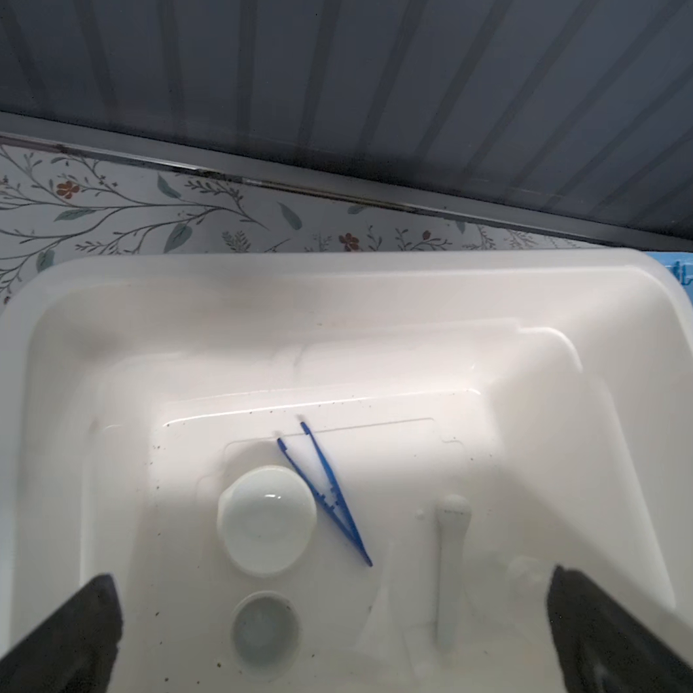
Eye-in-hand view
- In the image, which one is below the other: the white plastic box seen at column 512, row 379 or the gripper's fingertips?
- the gripper's fingertips
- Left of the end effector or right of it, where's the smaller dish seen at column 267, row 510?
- left
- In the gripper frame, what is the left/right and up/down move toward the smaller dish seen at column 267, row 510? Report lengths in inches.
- left by 1.7 in, then down by 5.5 in
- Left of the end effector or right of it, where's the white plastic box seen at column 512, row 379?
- right
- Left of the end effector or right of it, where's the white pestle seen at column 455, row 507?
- right
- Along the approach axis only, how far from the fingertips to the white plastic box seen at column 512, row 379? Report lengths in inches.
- 9.5 in
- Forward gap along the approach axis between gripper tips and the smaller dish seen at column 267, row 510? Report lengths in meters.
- 0.159 m
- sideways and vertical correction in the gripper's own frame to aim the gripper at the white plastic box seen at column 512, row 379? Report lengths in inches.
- right by 5.7 in, then down by 3.7 in
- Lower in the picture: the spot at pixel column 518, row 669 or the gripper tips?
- the spot at pixel column 518, row 669
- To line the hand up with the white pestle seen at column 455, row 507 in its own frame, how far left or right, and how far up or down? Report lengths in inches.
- right by 3.8 in, then down by 6.8 in
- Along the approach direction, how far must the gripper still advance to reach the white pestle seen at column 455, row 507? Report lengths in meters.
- 0.192 m
